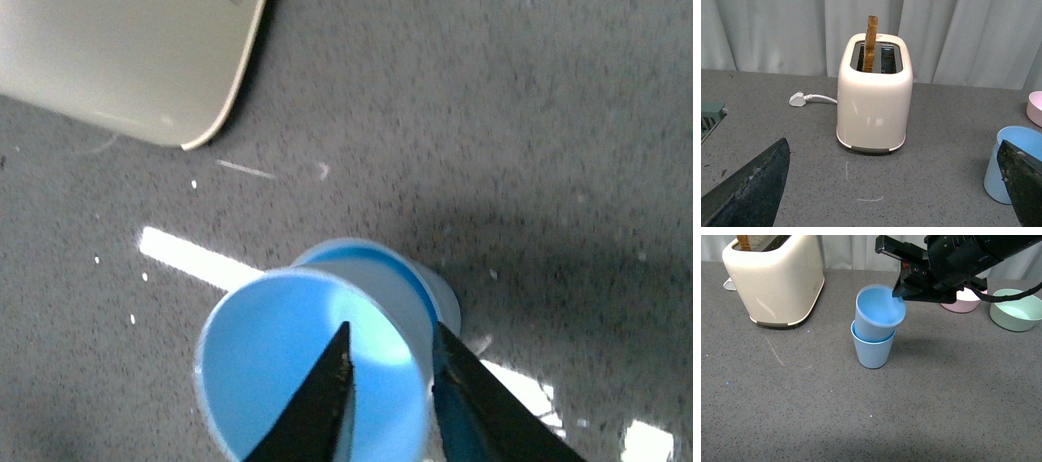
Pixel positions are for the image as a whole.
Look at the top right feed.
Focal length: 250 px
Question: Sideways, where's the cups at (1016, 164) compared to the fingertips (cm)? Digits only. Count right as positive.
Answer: 4.4

